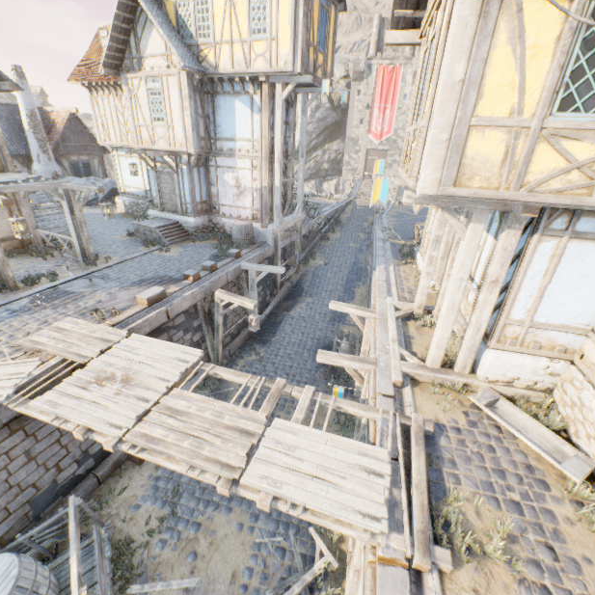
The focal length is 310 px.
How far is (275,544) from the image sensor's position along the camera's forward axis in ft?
22.5

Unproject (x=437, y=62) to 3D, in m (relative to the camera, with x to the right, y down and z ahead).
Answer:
(2.05, -3.45, 4.51)

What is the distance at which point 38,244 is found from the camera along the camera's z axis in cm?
1299

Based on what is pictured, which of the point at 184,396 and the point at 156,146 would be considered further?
the point at 156,146

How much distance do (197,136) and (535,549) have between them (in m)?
16.1

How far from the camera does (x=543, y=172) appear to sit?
449 centimetres

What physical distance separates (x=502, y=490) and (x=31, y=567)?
753 cm

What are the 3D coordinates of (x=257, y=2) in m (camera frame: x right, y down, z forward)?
(-1.42, -10.55, 10.94)

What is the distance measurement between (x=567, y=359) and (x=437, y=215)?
4.22m

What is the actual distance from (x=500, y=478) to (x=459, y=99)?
5805 mm

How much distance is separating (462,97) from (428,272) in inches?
201

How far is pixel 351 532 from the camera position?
13.4 ft

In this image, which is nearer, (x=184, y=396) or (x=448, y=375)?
(x=184, y=396)

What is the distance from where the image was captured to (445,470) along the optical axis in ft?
16.6

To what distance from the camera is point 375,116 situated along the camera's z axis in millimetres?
41050

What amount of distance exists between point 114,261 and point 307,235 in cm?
1136

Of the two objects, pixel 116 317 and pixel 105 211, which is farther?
pixel 105 211

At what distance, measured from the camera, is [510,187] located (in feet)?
15.3

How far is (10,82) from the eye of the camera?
10.7 m

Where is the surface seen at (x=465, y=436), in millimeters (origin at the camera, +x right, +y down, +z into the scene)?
(3058, 2532, 5665)

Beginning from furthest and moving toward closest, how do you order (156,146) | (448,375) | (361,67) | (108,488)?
(361,67) > (156,146) > (108,488) > (448,375)

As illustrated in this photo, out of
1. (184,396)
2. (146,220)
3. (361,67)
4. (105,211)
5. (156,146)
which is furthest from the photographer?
(361,67)

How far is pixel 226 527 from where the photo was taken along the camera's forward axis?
710cm
